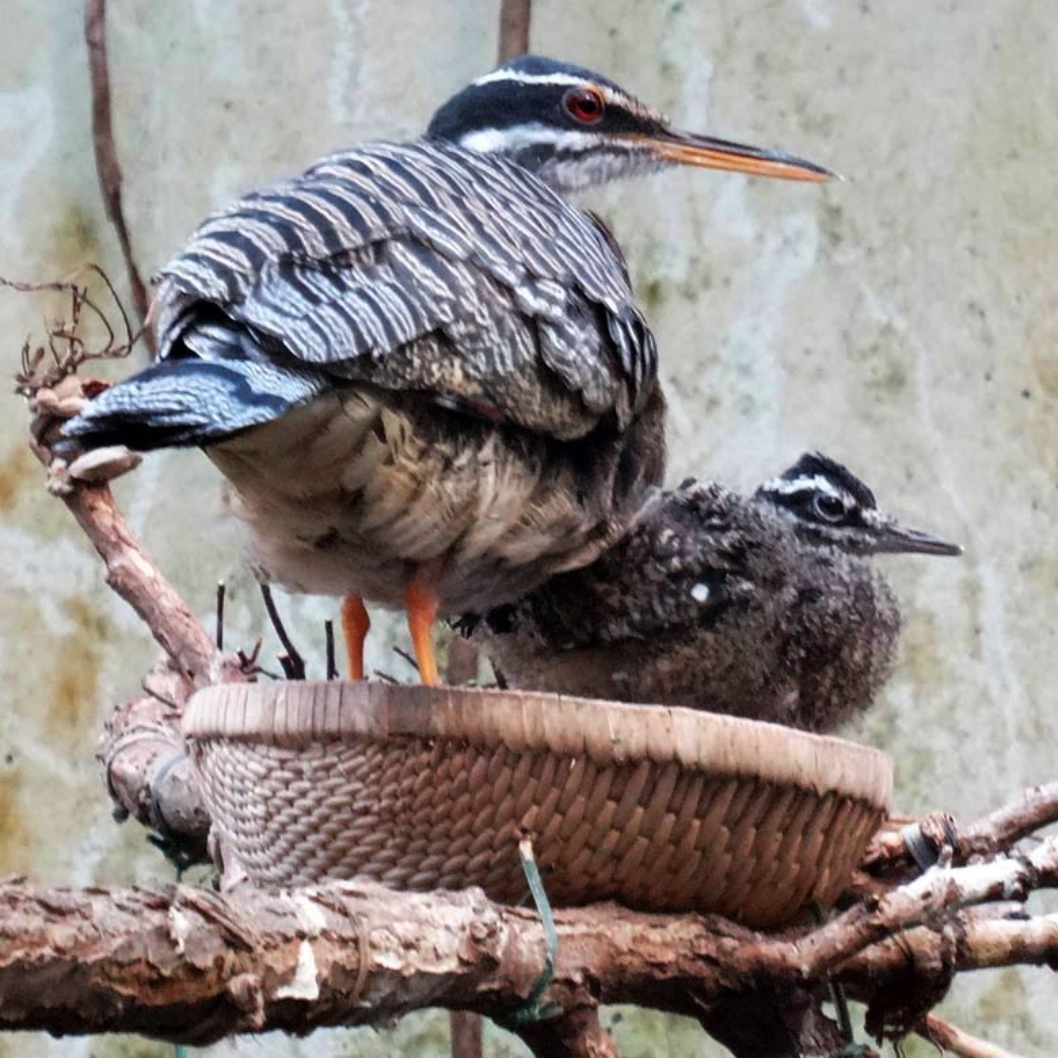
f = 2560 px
- Can I get the width of the adult sunbittern seen at 423,354, in centimetres? Round it. Just the number.
= 16
- Looking at this photo, what's the depth of the green string seen at 550,948, in centimetres? Round it. Just the number.
= 75
- Say how far the adult sunbittern seen at 423,354 is from the green string seen at 550,948. Report lengths in centimetres. Round it. Just the number.
= 18
